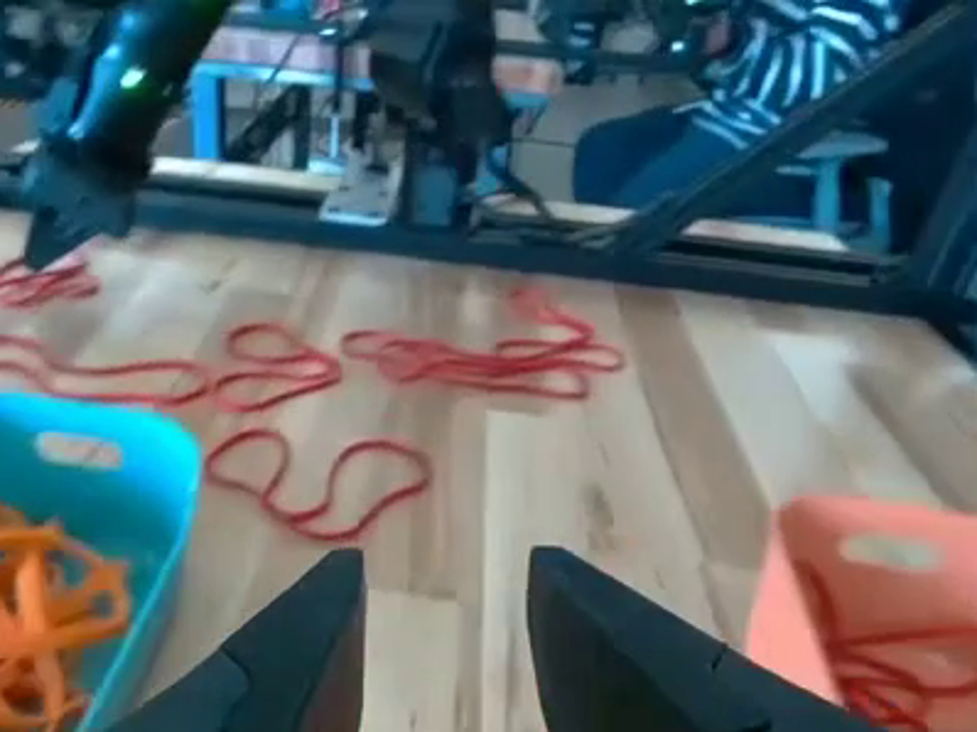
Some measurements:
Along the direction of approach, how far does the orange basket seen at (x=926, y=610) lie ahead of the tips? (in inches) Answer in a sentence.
The forward offset of the orange basket seen at (x=926, y=610) from the gripper's fingertips along the gripper's pointing direction is 5.8 inches.

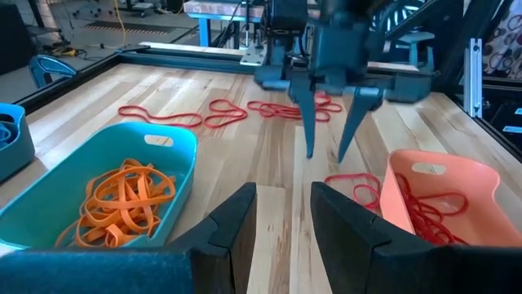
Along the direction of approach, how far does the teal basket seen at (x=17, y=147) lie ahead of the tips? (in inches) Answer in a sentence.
The forward offset of the teal basket seen at (x=17, y=147) from the gripper's fingertips along the gripper's pointing direction is 6.7 inches.

